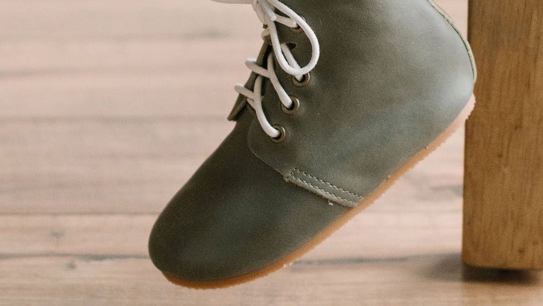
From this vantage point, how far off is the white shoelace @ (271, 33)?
83.0 cm

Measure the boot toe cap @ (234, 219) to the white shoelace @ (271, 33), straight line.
7.0 cm

